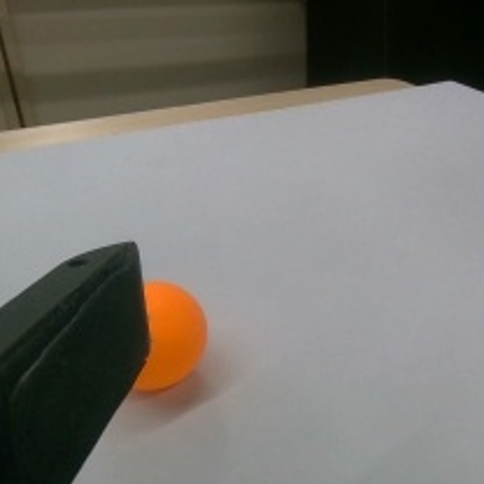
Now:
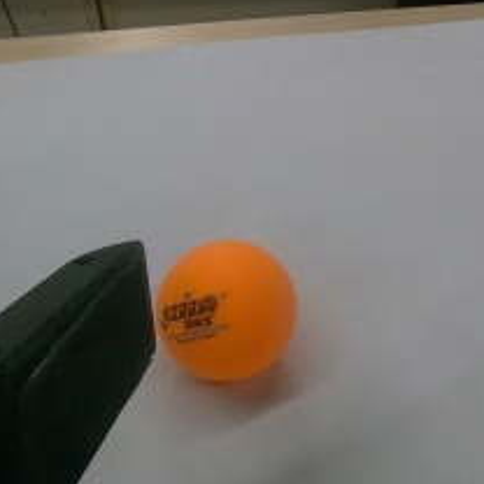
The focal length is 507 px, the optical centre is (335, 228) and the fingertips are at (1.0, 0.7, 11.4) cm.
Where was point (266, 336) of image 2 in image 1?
[180, 347]
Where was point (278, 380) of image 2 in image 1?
[193, 387]
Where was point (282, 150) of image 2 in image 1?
[198, 215]
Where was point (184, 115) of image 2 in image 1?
[108, 195]
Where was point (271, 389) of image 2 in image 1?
[190, 395]
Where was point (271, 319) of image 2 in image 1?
[183, 335]
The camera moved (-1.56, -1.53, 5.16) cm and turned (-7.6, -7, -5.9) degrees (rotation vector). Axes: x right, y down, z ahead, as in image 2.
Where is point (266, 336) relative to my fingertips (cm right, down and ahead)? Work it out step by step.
Match in image 1: (180, 347)
Lens distortion: small
With the camera's turn undone = (180, 347) rotated by (7.6, 7, 5.9) degrees = (241, 263)
Shift in y = 263 - 336 = -73 px
Pixels from centre = 263 - 228 = 35 px
Depth = (focal length * move down - pixels from centre * move ahead) / shift = (507 * (-1.53) - 35 * 5.16) / (-73) = (-775.71 - 180.6) / (-73) = -956.31 / (-73) = 13.1 cm
Right of the camera = (x - centre x) * depth / focal length = (266 - 335) * 13.1 / 507 = -1.8 cm
Down from the camera = (y - centre y) * depth / focal length = (336 - 228) * 13.1 / 507 = 2.8 cm
Offset = (right, down, depth) - fingertips = (-1.8, 2.8, 13.1) - (1.0, 0.7, 11.4) = (-2.8, 2.1, 1.7) cm
Between the fingers? no
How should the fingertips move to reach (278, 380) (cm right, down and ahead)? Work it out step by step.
Match in image 1: (193, 387)
Lens distortion: small
With the camera's turn undone = (193, 387) rotated by (7.6, 7, 5.9) degrees = (250, 301)
Shift in y = 301 - 380 = -79 px
Pixels from centre = 301 - 228 = 73 px
Depth = (focal length * move down - pixels from centre * move ahead) / shift = (507 * (-1.53) - 73 * 5.16) / (-79) = (-775.71 - 376.68) / (-79) = -1152.39 / (-79) = 14.6 cm
Right of the camera = (x - centre x) * depth / focal length = (278 - 335) * 14.6 / 507 = -1.6 cm
Down from the camera = (y - centre y) * depth / focal length = (380 - 228) * 14.6 / 507 = 4.4 cm
Offset = (right, down, depth) - fingertips = (-1.6, 4.4, 14.6) - (1.0, 0.7, 11.4) = (-2.6, 3.7, 3.2) cm
Between the fingers? no
